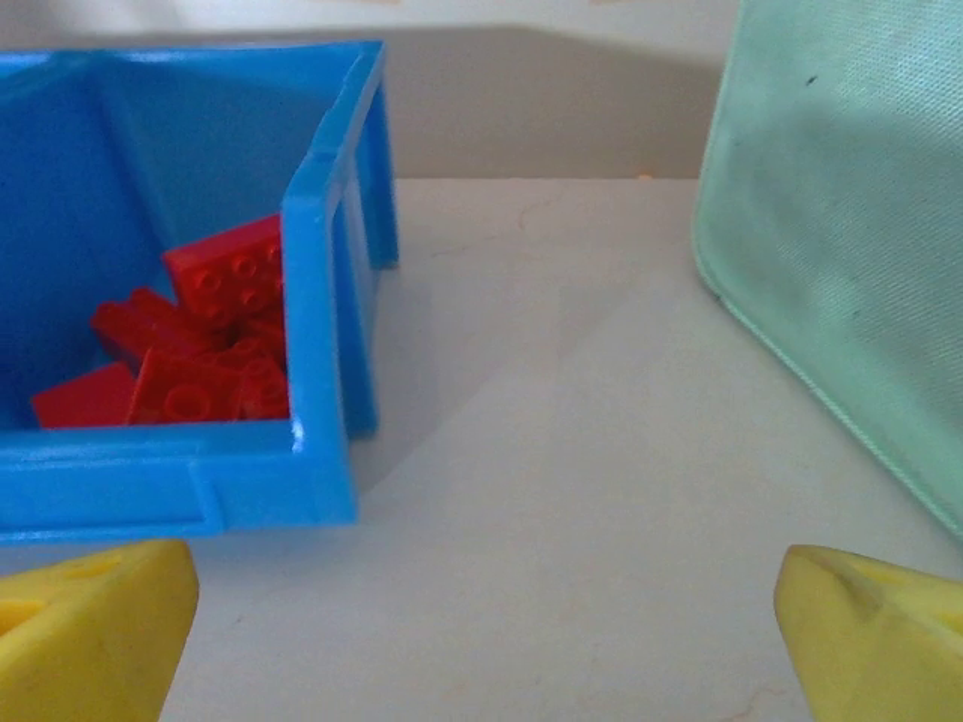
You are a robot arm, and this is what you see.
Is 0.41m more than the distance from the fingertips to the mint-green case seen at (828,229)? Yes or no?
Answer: yes
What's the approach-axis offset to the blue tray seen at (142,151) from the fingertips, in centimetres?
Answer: 25.8cm forward.
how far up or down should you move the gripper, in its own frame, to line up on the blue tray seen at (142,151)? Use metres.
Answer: The gripper should go 0.032m up.
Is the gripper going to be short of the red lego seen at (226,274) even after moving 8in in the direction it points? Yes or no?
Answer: no
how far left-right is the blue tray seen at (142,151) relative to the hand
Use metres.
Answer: Just about 0.183m left.
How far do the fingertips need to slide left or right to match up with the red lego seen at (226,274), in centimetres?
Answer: Best guess: 10.5cm left.
